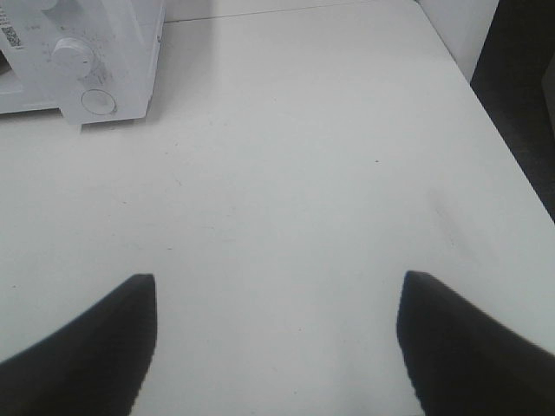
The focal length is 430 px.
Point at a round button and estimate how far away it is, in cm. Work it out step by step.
Pixel: (97, 101)
Edges: (81, 102), (114, 102)
Size in pixels = 114 − 81 = 33 px
Real size ≈ 3.6 cm
Distance from the camera = focal length × real size / size in pixels = 430 × 3.6 / 33 = 46.9 cm
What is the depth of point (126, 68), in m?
0.46
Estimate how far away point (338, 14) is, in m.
0.68
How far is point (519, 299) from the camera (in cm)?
37.4
